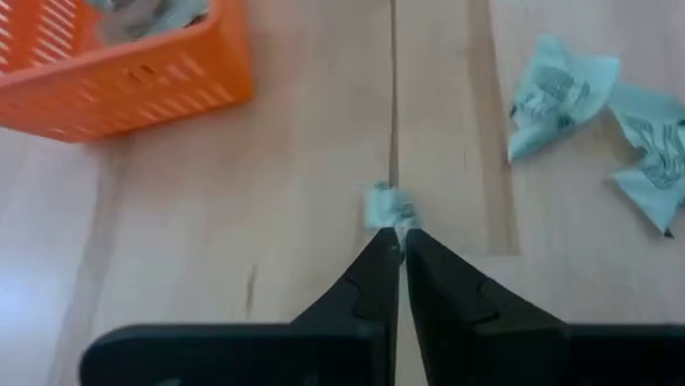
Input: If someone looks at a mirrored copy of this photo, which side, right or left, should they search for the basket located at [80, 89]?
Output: right
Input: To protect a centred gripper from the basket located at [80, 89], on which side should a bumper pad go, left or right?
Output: left
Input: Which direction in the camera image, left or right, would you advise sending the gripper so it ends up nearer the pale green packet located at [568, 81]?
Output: right
